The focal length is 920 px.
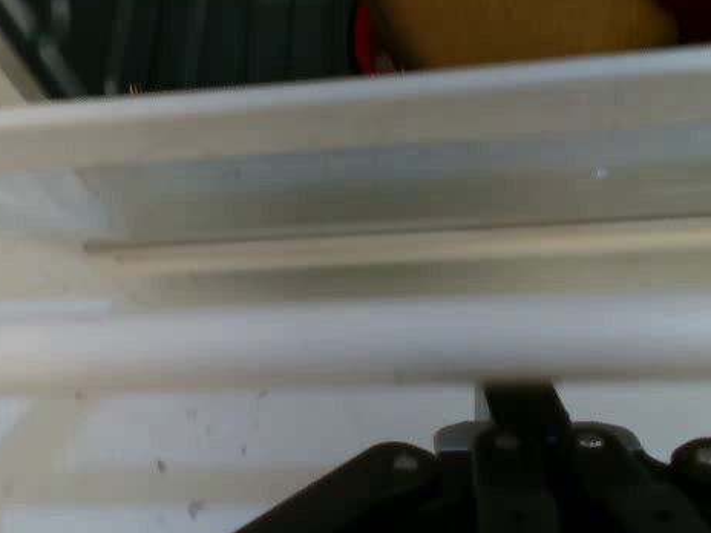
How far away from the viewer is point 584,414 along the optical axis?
403mm

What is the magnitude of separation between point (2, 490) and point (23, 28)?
21.9cm

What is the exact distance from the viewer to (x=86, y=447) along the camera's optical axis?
442 mm

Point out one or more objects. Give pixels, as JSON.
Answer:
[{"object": "handle", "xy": [313, 346]}]

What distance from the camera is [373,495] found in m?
0.12

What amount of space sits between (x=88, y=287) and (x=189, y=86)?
0.385 ft

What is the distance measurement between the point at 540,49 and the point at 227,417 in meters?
0.22

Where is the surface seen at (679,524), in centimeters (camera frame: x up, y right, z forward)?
(-3.0, 3.8, 11.0)

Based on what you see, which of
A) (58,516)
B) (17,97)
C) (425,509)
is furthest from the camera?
(58,516)

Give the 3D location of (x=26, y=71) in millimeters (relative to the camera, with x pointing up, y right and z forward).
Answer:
(75, -126, 355)

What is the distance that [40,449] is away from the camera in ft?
1.46

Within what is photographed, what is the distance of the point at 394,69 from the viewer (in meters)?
0.40

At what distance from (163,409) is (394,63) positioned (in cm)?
19.6

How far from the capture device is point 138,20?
0.45 metres

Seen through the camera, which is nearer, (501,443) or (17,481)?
(501,443)

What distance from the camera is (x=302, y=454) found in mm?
422

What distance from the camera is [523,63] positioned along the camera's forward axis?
15.35 inches

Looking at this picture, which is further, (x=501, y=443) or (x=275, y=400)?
(x=275, y=400)
